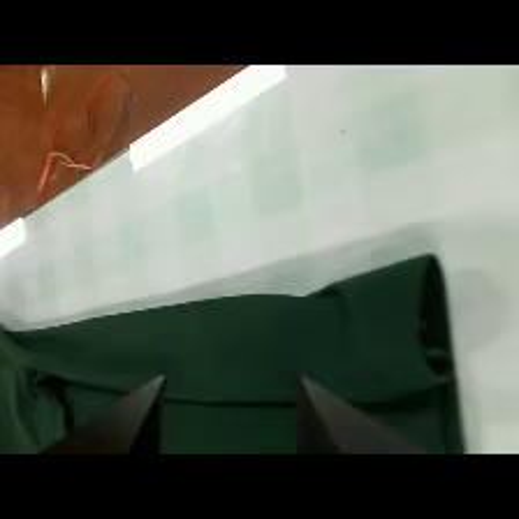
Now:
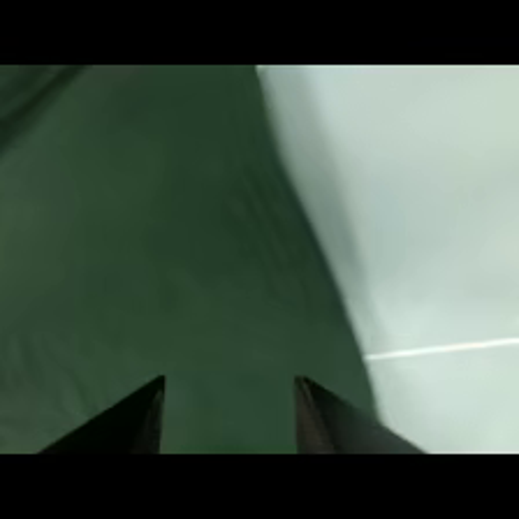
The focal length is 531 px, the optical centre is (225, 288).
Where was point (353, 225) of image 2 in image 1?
out of view
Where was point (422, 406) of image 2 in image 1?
out of view
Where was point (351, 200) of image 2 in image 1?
out of view
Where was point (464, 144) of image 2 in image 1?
out of view
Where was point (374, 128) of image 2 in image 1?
out of view
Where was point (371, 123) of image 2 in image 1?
out of view
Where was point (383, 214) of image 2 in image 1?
out of view
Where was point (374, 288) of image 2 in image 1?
out of view
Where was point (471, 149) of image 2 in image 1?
out of view
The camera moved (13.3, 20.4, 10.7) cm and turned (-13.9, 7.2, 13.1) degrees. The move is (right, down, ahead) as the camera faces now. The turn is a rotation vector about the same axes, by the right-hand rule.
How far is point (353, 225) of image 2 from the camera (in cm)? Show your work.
In image 1: out of view, so can't triangulate
Estimated depth ≈ 19.8 cm
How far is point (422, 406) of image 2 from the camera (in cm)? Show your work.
In image 1: out of view, so can't triangulate
Estimated depth ≈ 20.9 cm
